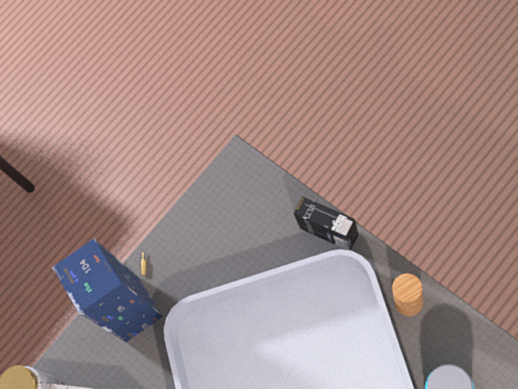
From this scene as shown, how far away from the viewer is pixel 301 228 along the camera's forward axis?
1.340 meters

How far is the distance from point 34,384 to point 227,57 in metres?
1.472

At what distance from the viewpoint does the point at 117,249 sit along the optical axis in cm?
237.3

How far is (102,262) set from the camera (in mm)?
1172

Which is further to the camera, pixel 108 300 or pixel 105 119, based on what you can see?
pixel 105 119

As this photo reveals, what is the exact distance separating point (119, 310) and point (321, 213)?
1.040 ft

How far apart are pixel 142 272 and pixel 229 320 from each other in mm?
159

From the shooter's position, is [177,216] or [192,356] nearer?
[192,356]

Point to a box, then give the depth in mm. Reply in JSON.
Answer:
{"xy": [107, 291], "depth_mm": 1156}

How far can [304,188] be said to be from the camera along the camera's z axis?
136.8cm

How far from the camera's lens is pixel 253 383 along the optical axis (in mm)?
1272

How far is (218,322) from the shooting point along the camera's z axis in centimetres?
131.3

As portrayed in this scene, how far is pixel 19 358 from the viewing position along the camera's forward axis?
231.3 cm

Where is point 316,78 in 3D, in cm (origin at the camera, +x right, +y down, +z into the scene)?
(15.8, -32.2, 244.7)

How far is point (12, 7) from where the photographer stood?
2724 mm

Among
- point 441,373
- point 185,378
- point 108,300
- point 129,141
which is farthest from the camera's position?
point 129,141

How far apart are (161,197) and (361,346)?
48.48 inches

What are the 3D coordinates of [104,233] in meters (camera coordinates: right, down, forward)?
(-0.421, 0.107, 2.396)
